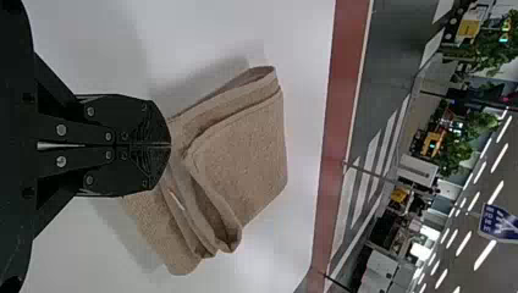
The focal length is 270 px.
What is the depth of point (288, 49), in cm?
37.7
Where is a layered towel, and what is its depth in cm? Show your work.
Pixel: (225, 177)
Edges: (138, 224), (283, 133)
Apparent span = sqrt((283 - 138)^2 + (224 - 133)^2) = 171 px
Real span ≈ 19.7 cm
Distance from the camera = focal length * real span / apparent span = 270 * 19.7 / 171 = 31.1 cm
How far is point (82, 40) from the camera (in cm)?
18.4
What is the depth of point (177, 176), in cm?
25.8
